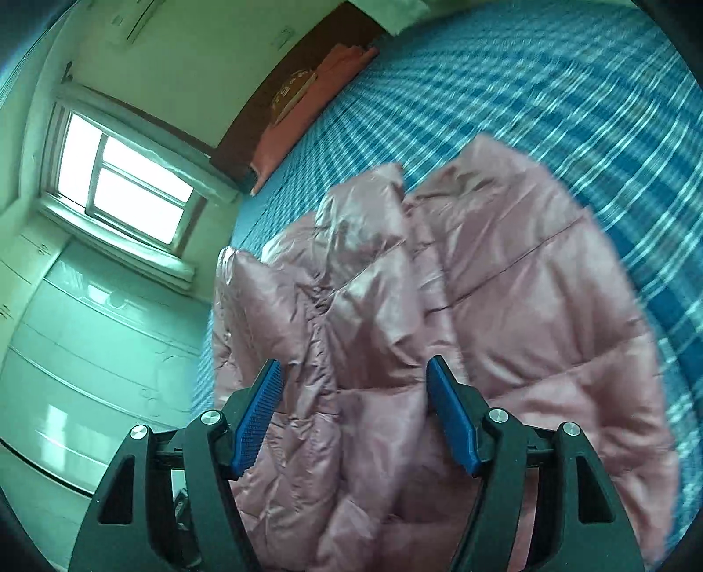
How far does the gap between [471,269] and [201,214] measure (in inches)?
83.94

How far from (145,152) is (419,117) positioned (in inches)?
71.04

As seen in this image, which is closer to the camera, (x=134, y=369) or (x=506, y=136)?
(x=506, y=136)

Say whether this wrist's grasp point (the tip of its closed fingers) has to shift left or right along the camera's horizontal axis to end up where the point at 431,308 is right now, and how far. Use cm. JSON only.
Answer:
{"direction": "right", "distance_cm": 4.0}

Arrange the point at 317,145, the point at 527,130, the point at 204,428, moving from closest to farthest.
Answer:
the point at 204,428 < the point at 527,130 < the point at 317,145

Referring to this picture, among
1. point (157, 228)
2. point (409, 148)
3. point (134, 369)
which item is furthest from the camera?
point (157, 228)

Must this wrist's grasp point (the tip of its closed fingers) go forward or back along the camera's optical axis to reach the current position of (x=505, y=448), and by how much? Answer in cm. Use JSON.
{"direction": "back", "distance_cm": 7.3}

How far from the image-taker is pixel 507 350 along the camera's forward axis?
4.44 inches

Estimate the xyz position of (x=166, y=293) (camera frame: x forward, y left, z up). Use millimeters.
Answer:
(2064, 1746, 24)

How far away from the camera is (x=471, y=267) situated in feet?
0.475

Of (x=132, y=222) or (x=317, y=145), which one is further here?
(x=132, y=222)

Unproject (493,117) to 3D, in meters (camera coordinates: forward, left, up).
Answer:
(0.206, -0.143, 0.185)

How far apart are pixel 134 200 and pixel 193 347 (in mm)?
1409

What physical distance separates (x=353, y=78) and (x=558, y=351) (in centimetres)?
127.2

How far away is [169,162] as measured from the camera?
1262 mm

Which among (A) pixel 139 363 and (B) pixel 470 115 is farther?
(A) pixel 139 363

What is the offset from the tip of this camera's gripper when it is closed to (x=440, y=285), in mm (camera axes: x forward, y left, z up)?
(22, -49, 43)

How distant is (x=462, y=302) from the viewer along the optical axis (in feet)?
0.465

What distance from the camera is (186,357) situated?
1.894 metres

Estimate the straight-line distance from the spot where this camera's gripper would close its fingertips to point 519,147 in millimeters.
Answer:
218

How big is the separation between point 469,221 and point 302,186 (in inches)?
21.52

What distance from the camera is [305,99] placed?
3.329 ft

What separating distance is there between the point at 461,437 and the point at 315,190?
0.525 m

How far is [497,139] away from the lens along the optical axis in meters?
0.195

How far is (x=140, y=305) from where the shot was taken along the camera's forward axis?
1.791m

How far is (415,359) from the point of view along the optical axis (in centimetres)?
11.6

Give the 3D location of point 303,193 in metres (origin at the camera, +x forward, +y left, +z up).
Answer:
(0.572, 0.115, 0.232)
